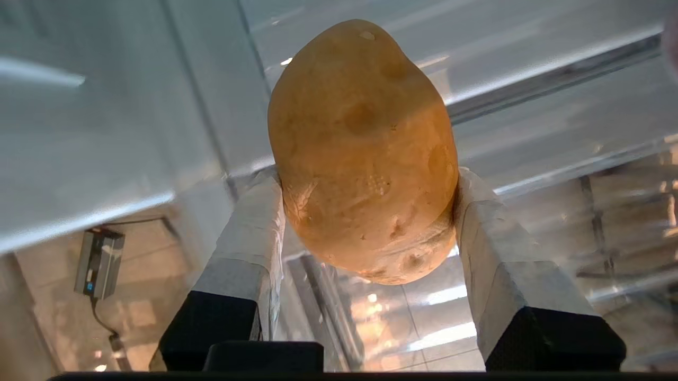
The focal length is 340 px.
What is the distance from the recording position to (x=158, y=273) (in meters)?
1.13

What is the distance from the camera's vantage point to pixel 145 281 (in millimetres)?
1137

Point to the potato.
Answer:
[363, 154]

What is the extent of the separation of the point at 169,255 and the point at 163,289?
12.4 centimetres

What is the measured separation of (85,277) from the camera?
109.9cm

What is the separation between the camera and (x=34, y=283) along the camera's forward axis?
1.15m

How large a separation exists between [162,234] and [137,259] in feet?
0.42

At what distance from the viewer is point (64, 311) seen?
3.839 ft

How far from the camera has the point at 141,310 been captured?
115.6 centimetres

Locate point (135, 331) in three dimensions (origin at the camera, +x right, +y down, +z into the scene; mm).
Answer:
(-711, 487, 1171)

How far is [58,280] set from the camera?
114.9 centimetres

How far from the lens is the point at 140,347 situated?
3.869ft

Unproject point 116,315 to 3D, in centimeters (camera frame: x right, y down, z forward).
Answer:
(-77.4, 42.8, 116.4)
